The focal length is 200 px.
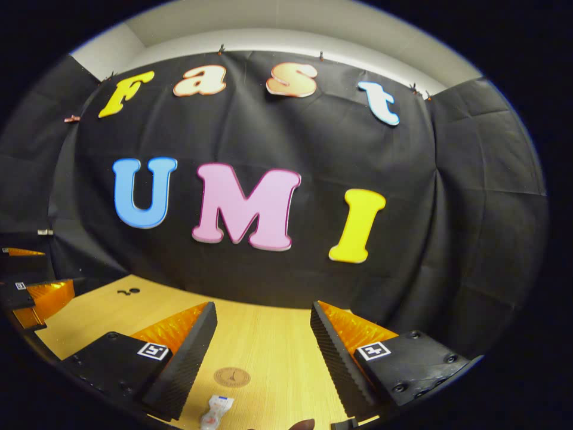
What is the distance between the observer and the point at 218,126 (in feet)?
2.055

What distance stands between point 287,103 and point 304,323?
0.967 meters

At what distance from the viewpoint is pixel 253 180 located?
66.5 centimetres

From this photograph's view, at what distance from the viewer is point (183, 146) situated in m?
0.623

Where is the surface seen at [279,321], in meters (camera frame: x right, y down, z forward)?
(-0.013, 0.465, 0.634)

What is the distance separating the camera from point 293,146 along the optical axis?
65.8cm

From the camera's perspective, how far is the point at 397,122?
2.170ft

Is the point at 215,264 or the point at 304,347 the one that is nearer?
the point at 304,347

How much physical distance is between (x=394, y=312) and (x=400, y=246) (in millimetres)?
361

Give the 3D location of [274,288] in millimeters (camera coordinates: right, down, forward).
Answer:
(-43, 345, 743)

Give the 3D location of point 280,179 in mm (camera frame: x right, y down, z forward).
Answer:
(-18, -142, 665)

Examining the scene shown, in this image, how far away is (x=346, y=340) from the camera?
84 mm

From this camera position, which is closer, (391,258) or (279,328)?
(279,328)

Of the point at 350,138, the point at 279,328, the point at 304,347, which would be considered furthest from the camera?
the point at 350,138

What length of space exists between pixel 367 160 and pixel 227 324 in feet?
2.853

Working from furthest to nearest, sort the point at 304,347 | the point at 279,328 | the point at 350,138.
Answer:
the point at 350,138
the point at 279,328
the point at 304,347

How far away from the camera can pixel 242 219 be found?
68.1 cm

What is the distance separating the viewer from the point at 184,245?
2.261ft

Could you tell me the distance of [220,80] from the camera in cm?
60.5

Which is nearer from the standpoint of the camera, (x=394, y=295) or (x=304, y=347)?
(x=304, y=347)

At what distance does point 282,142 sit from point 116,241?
0.902 metres

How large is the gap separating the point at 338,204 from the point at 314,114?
1.304 feet

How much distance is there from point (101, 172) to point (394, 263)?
57.24 inches
